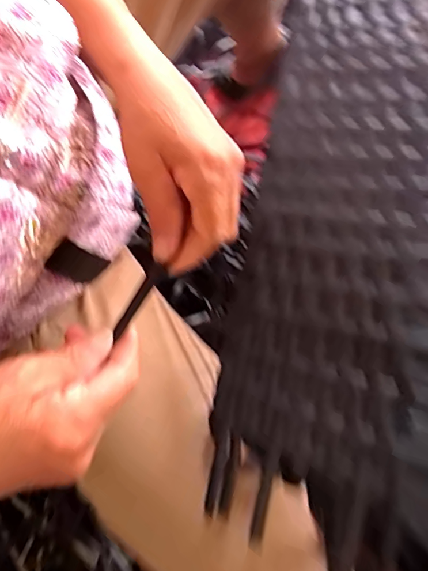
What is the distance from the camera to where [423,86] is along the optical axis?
323 millimetres

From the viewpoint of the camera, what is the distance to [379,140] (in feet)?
1.066

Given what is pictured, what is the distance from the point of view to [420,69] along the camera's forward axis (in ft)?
1.066

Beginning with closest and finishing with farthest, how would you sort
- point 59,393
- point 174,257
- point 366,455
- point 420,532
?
point 59,393
point 174,257
point 366,455
point 420,532

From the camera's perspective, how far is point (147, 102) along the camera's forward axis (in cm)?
22.2

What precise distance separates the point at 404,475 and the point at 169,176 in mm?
230

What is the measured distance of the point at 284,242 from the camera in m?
0.348

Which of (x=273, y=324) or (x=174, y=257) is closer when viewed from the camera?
(x=174, y=257)

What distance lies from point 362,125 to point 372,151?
0.024 meters

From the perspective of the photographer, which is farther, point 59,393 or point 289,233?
point 289,233

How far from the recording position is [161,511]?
0.352m

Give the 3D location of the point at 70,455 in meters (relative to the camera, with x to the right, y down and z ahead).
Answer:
(-0.075, 0.080, 0.226)

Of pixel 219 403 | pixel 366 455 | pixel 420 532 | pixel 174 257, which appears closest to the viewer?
pixel 174 257

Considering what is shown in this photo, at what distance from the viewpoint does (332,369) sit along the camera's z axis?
325mm

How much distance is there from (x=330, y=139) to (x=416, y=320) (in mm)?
149

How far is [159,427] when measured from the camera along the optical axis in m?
0.366

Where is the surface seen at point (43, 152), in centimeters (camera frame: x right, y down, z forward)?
(-9.2, -7.2, 19.5)

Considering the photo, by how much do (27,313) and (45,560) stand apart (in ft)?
1.828

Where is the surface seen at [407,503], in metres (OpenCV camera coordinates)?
(0.108, 0.117, 0.307)

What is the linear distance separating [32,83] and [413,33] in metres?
0.323

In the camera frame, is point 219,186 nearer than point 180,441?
Yes

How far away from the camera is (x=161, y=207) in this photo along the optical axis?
0.246 m

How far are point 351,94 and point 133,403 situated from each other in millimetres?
320
